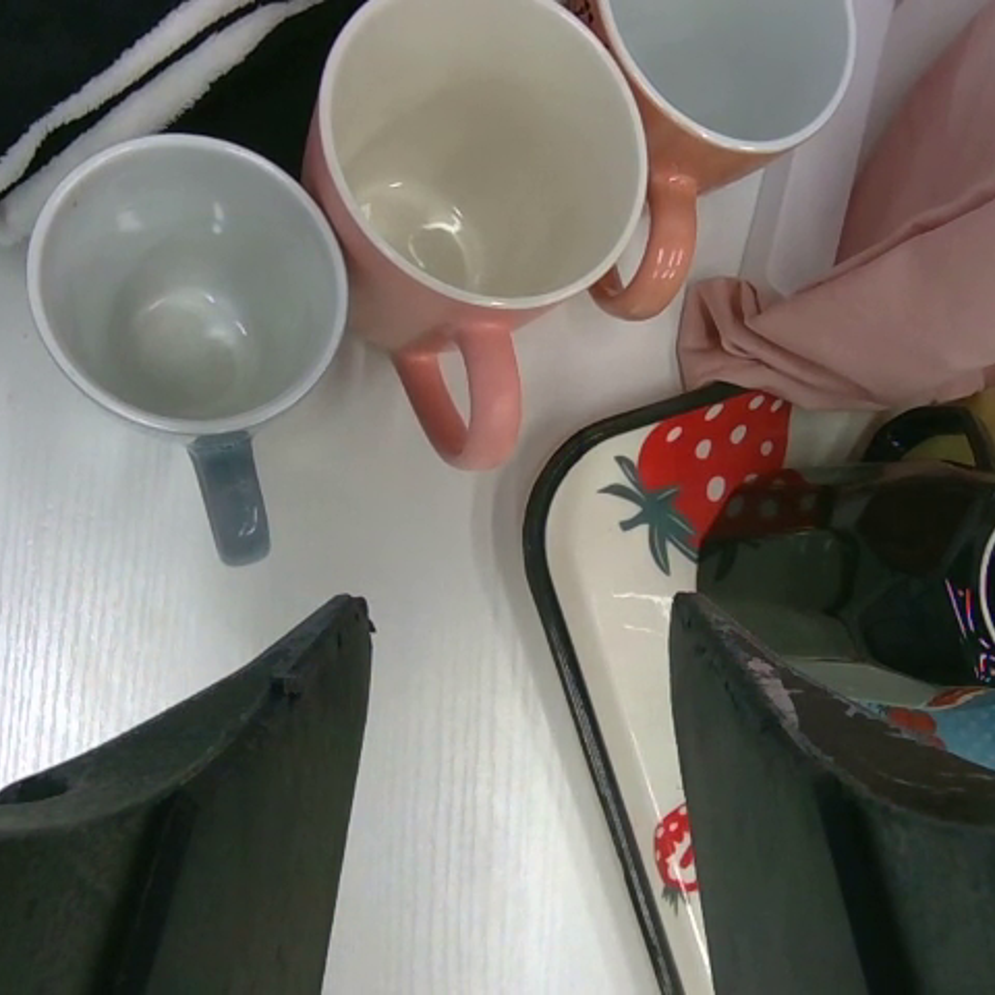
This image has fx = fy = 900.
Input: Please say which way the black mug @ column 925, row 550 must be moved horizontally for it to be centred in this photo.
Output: Left.
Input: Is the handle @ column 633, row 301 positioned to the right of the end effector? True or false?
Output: True.
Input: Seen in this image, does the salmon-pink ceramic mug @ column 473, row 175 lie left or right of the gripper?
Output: Left.
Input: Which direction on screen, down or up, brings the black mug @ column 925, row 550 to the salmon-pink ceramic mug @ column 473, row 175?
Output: Up.
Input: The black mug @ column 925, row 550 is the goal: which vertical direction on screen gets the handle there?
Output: Down.
